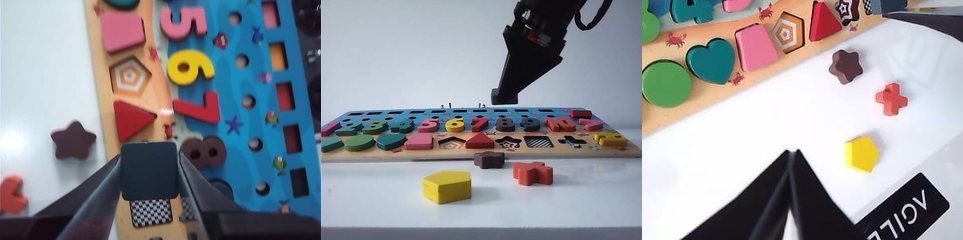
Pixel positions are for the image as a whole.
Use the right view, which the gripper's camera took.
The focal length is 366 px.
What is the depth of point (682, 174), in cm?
26.3
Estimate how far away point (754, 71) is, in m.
0.295
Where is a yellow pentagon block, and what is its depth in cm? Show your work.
Pixel: (862, 153)
Opposite edges: (844, 153), (880, 153)
Size in pixels = 880 - 844 = 36 px
True size ≈ 3.4 cm
Distance = focal length · true size / size in pixels = 366 · 3.4 / 36 = 34.6 cm
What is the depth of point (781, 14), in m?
0.304
